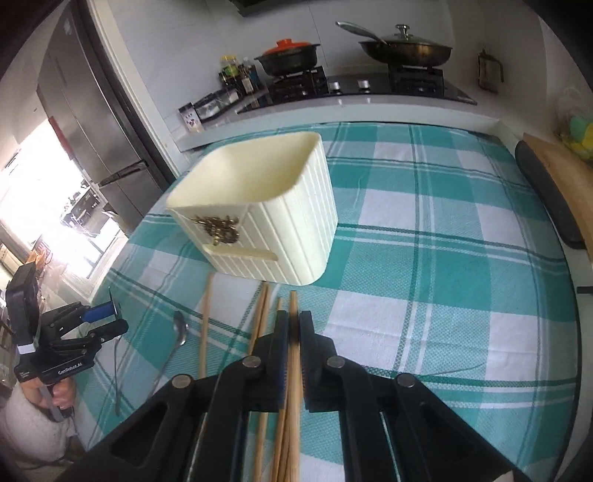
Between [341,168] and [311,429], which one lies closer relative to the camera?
[311,429]

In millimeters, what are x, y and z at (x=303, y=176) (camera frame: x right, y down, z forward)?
(9, -63, 174)

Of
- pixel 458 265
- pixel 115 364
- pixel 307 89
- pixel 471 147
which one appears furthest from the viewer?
pixel 307 89

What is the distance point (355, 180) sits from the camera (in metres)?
0.348

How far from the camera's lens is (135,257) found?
40.2 centimetres

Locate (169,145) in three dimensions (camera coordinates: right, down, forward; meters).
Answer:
(-0.452, -0.409, 0.680)

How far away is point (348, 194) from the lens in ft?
1.093

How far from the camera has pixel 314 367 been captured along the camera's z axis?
0.080 m

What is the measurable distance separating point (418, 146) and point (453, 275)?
300 millimetres

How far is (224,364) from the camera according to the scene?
0.223m

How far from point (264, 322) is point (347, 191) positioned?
230mm

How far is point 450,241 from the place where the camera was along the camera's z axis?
23.3 centimetres

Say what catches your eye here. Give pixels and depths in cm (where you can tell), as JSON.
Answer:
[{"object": "cream holder", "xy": [267, 222], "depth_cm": 17.9}, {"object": "cutting board", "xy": [556, 178]}]

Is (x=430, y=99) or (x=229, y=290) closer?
(x=229, y=290)

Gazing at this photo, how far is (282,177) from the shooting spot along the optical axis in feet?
0.886

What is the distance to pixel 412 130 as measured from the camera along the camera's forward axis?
15.93 inches

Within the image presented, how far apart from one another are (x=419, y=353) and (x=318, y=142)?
0.226 metres

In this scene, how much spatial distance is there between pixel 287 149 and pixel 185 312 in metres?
0.249
